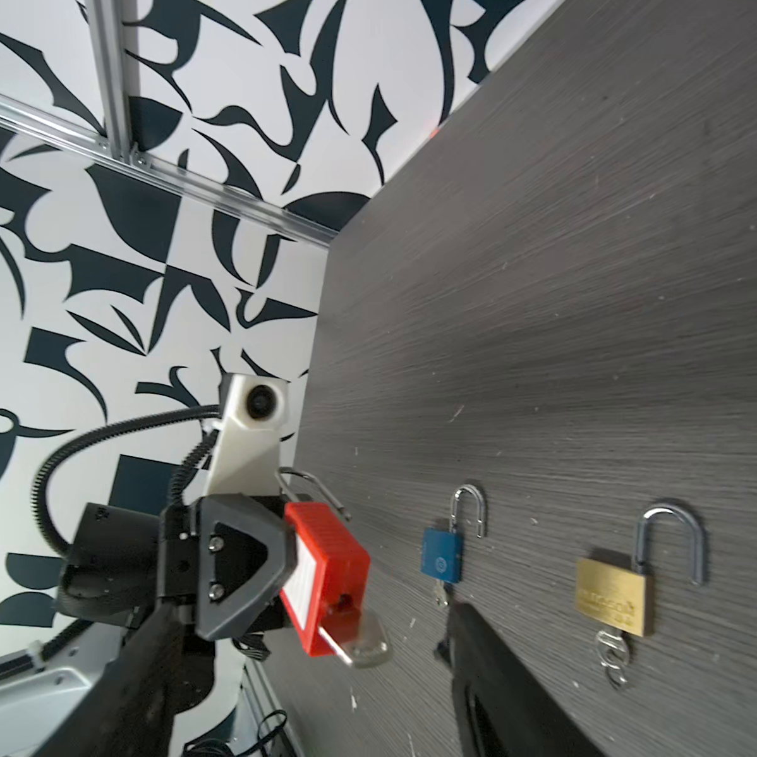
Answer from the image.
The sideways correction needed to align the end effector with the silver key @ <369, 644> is 20mm to the right.
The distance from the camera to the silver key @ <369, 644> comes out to 148mm.
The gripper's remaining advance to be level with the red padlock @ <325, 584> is 46mm.
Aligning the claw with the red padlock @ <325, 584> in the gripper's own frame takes 5mm to the right and 43mm down.
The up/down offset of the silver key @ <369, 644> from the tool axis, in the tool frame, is 55mm down.
